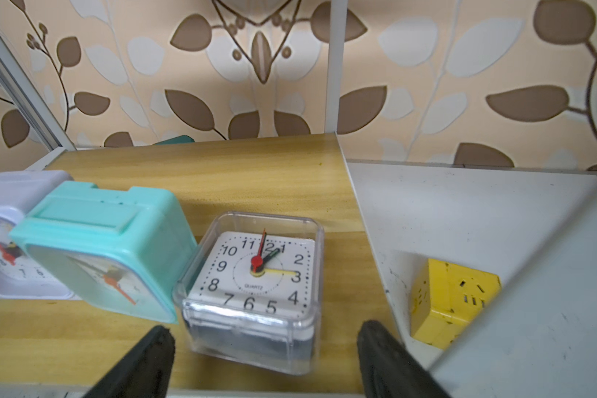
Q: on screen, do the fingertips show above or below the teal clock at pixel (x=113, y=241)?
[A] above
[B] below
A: B
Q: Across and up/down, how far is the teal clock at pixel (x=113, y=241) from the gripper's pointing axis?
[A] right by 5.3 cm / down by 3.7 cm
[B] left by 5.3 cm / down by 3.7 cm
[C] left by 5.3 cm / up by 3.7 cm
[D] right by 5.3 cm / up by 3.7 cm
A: C
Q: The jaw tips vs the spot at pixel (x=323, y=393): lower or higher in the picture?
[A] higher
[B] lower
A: A
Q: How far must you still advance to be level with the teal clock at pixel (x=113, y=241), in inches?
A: 0.3 in
